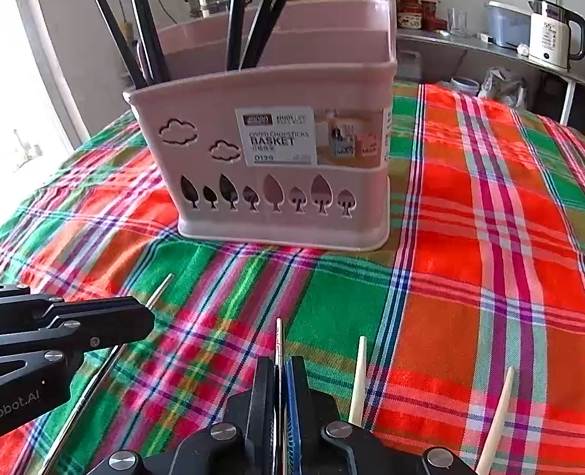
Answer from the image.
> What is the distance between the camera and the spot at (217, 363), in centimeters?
14.6
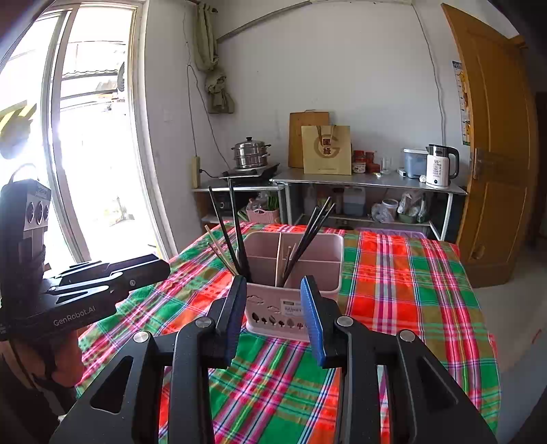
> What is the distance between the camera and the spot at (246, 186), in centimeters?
131.0
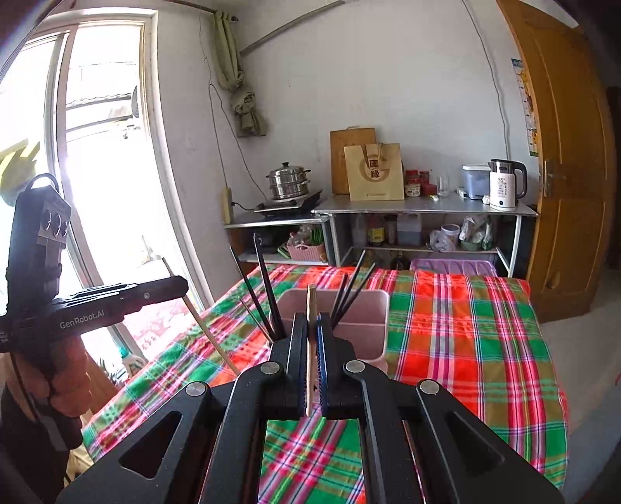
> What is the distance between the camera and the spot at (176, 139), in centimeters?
112.1
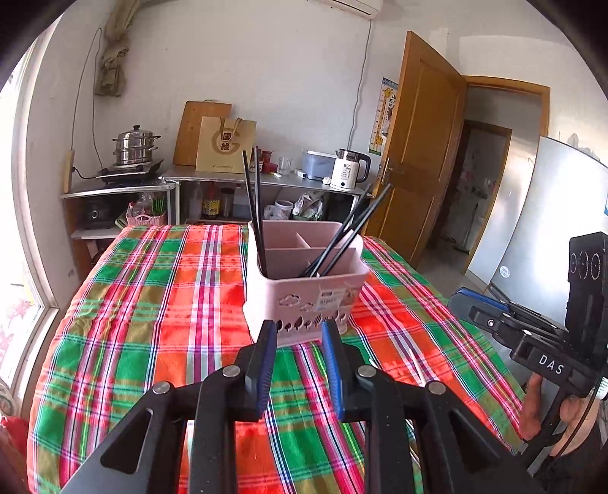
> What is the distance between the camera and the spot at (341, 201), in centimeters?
154.8
